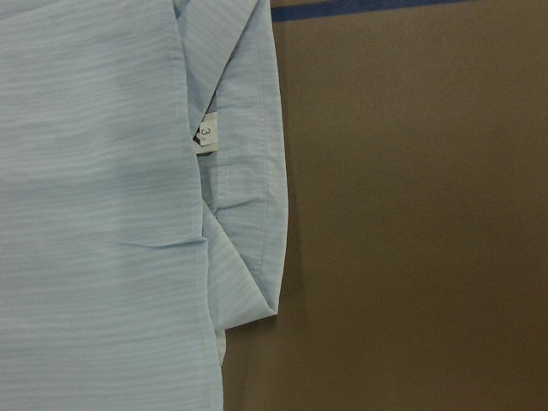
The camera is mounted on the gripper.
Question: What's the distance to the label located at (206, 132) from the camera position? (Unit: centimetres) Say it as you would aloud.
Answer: Twenty-five centimetres

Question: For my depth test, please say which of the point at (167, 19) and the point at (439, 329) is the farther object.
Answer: The point at (167, 19)

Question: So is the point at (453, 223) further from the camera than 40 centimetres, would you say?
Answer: No

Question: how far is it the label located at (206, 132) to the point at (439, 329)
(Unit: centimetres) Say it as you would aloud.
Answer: Eighteen centimetres

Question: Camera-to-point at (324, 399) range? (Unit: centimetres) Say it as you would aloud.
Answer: Twenty-two centimetres

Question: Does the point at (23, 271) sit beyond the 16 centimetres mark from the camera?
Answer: Yes

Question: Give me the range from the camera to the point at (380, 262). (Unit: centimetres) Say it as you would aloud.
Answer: Twenty-three centimetres

